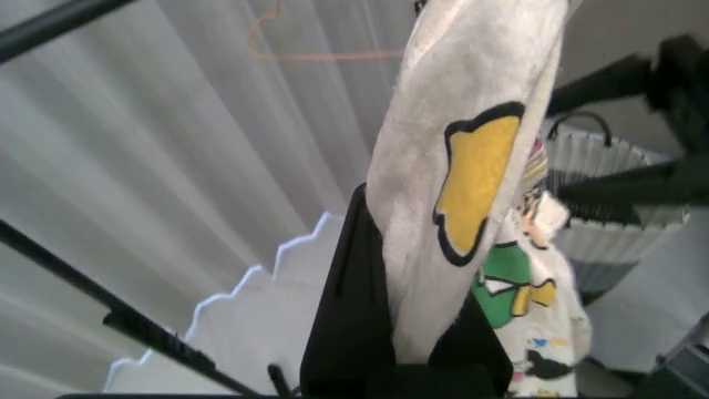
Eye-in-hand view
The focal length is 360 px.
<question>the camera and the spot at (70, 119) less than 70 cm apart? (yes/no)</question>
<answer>No</answer>
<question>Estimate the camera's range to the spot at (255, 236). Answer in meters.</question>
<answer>Around 1.447 m</answer>
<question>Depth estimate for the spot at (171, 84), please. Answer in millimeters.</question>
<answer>Around 1030 mm</answer>
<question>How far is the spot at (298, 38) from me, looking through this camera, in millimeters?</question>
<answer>Around 1147 mm</answer>
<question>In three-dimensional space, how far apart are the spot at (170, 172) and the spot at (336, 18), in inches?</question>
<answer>Around 29.0 in</answer>
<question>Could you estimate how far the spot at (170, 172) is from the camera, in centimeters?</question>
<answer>Around 114.1 cm</answer>
